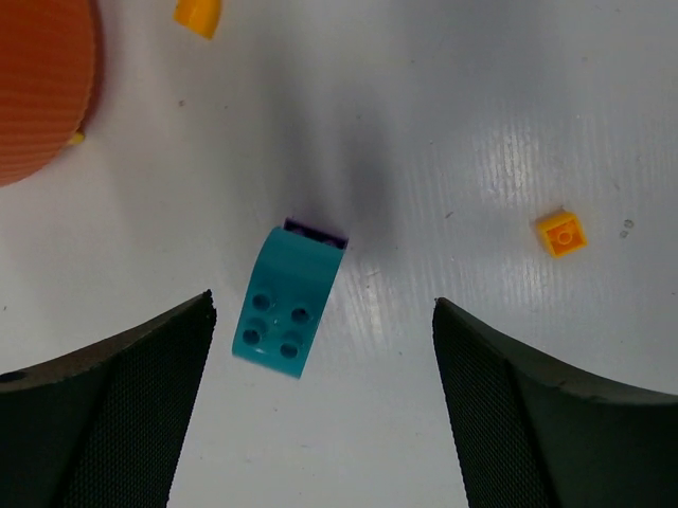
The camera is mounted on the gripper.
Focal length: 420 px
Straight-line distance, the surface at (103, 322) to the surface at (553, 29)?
27.8 cm
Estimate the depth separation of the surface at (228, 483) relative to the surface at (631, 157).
8.4 cm
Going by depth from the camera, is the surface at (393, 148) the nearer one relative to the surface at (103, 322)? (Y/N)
Y
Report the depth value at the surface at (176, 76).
20.0 cm
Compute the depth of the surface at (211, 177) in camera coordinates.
21.2 cm
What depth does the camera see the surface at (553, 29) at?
17.6 cm
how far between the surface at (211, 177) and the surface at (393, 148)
9.3 cm
